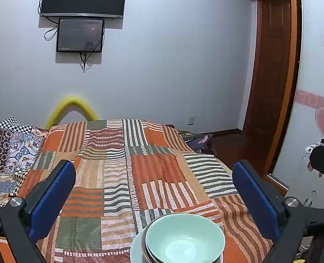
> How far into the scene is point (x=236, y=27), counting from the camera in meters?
Maybe 2.0 metres.
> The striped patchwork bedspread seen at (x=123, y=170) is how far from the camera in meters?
Estimated at 0.6 metres.
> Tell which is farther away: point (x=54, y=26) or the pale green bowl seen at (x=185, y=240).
That would be point (x=54, y=26).
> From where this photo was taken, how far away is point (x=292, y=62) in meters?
1.1 metres.
